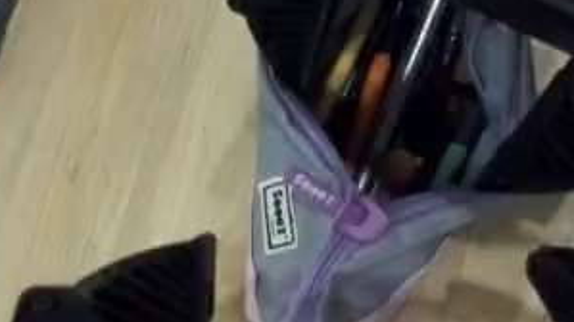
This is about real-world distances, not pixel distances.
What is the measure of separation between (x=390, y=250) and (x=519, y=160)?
6.7 centimetres

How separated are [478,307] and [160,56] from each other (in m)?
0.244

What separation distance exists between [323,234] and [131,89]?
0.626 ft

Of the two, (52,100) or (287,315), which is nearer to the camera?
(287,315)

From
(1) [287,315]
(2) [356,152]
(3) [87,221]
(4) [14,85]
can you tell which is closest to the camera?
(1) [287,315]

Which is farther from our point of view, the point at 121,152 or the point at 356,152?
the point at 121,152

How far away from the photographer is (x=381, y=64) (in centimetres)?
39.2

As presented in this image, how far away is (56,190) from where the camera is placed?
431 millimetres

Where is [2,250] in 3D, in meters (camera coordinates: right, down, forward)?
(-0.179, 0.056, 0.423)

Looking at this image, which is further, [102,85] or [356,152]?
[102,85]

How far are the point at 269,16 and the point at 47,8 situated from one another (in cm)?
24.1

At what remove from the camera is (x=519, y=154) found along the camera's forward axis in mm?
297

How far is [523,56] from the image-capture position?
385 millimetres

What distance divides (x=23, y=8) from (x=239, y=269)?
0.235m

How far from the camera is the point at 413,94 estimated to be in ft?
1.285

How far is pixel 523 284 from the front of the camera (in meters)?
0.387

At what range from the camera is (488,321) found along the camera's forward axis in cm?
38.4

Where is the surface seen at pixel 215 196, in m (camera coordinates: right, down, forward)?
(-0.043, 0.021, 0.419)

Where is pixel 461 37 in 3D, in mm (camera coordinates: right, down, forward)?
(94, -67, 400)

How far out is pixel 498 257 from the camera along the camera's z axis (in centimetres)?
39.3

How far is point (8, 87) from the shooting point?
0.455 metres

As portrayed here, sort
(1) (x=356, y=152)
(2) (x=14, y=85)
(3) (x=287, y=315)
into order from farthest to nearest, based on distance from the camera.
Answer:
(2) (x=14, y=85), (1) (x=356, y=152), (3) (x=287, y=315)

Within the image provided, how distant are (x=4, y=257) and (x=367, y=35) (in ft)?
0.842
